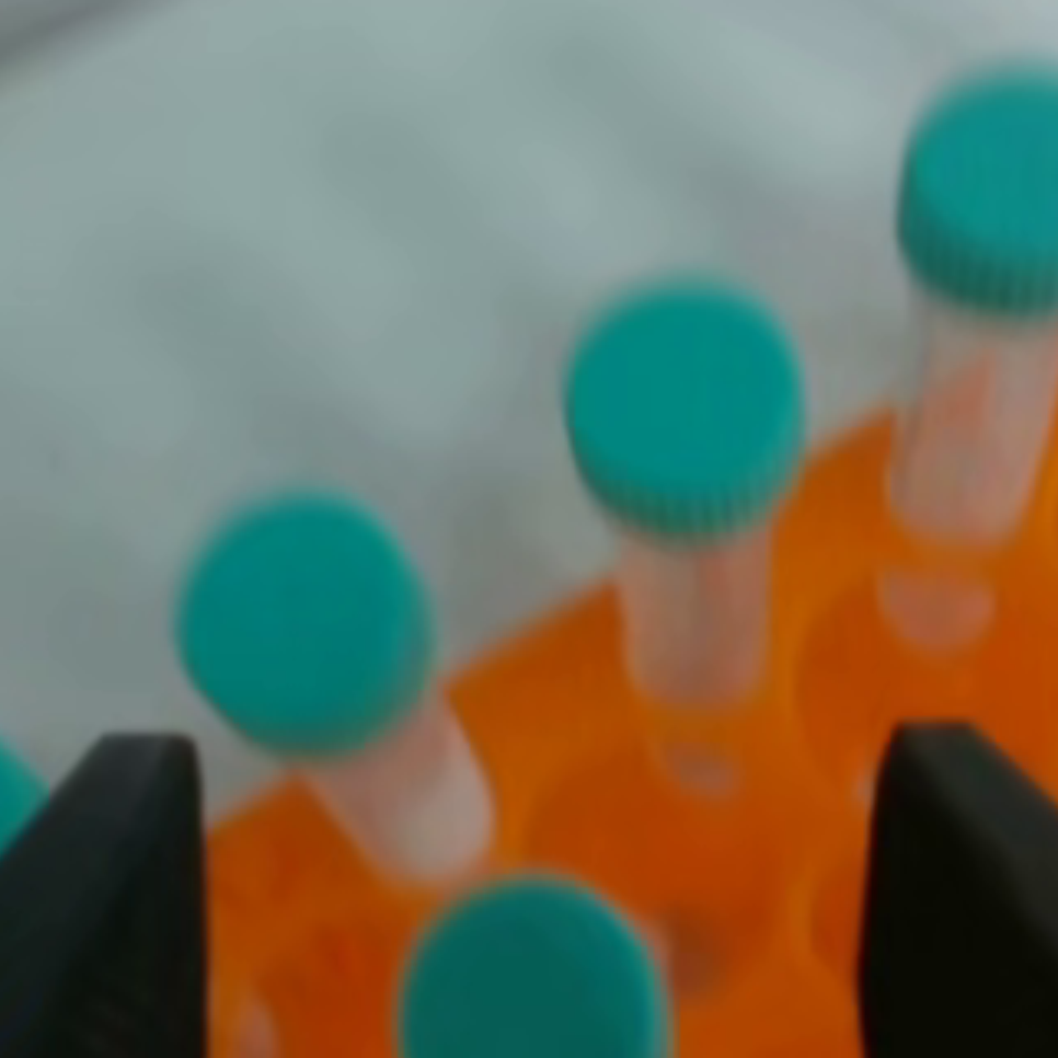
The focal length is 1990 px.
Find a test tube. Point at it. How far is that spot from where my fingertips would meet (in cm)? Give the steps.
Where the fingertips would meet: at (543, 871), depth ≈ 12.4 cm
Test tube: at (307, 622), depth ≈ 15.6 cm
Ahead = object depth − fingertip depth = 15.6 − 12.4 = 3.2 cm
Right of the fingertips ≈ -1.8 cm
Down from the fingertips ≈ -1.2 cm
Total distance = √(ahead² + right² + down²) = √(3.2² + (-1.8)² + (-1.2)²) = 3.9 cm
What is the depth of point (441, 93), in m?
0.331
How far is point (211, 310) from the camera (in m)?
0.315
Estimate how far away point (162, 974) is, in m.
0.132
